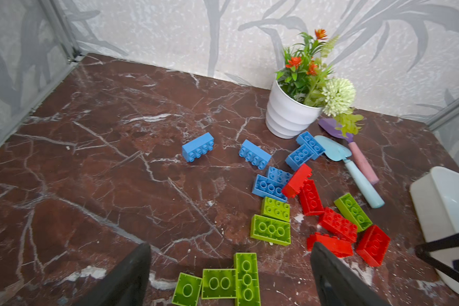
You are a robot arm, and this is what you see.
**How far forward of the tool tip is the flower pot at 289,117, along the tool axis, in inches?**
approximately 12.1 in

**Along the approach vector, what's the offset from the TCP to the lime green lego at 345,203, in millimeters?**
approximately 213 mm

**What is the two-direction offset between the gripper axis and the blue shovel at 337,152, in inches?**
10.3 in to the right; 4.0 in down

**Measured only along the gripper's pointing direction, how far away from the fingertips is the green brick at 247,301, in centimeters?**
approximately 6.9 cm

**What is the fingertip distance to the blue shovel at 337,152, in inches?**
approximately 16.6 in

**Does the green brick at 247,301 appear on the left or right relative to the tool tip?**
right

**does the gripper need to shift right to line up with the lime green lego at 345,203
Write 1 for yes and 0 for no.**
1

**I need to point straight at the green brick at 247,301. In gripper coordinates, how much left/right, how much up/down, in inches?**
1.0 in to the right; 7.4 in down

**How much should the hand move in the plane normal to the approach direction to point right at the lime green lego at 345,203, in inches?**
9.3 in to the right; 6.2 in down

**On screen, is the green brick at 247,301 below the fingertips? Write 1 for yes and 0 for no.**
1

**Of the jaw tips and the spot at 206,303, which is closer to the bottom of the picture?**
the spot at 206,303

